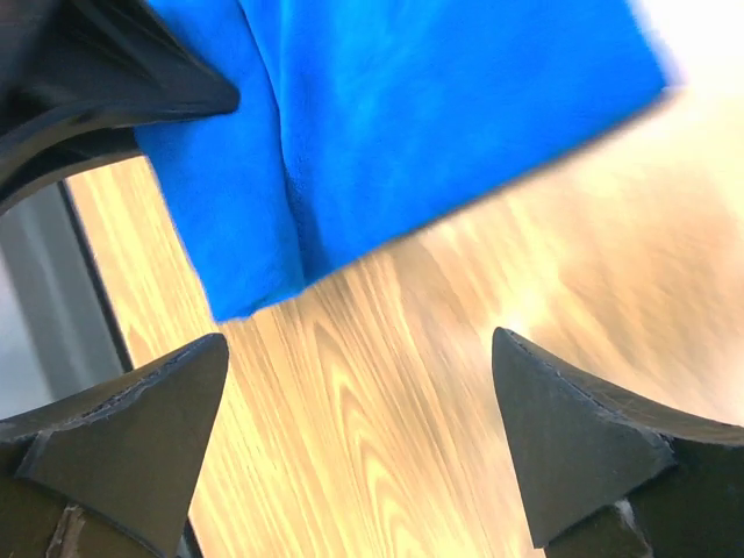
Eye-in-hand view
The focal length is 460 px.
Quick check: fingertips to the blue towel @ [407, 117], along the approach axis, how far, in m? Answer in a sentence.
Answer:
The forward distance from the fingertips along the tool axis to the blue towel @ [407, 117] is 0.097m.
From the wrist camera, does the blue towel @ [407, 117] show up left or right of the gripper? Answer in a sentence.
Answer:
Relative to the gripper, the blue towel @ [407, 117] is on the right.
